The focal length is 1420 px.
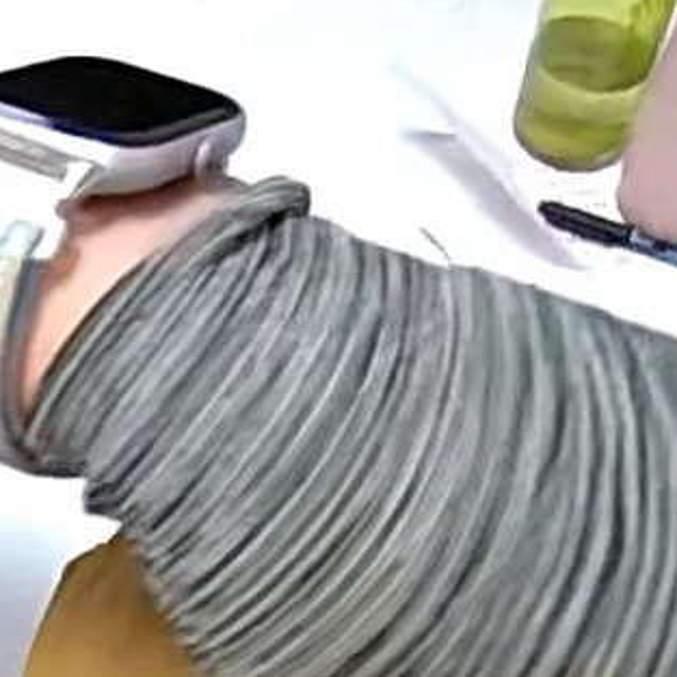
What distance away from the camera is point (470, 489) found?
0.702ft

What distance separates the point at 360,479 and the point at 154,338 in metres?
0.037

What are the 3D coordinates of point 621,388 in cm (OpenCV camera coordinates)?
(4.6, 0.8, 23.6)

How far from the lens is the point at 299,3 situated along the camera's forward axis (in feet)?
2.945

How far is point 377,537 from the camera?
0.209m

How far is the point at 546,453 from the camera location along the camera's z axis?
221 mm

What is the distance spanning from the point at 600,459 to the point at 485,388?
0.021 metres

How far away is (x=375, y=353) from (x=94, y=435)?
4.4 centimetres

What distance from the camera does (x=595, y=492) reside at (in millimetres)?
221

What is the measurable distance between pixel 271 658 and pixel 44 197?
0.076 metres

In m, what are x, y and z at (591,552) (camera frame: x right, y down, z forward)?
(0.037, 0.032, 0.216)

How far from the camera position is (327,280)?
22.2 cm

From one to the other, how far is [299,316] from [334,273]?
11 mm

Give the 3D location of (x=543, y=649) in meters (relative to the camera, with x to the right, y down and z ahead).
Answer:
(0.030, 0.045, 0.211)

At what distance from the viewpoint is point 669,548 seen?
22.1cm

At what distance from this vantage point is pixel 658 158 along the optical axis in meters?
0.771

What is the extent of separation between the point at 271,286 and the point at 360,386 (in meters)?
0.020

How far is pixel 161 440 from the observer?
20.9cm
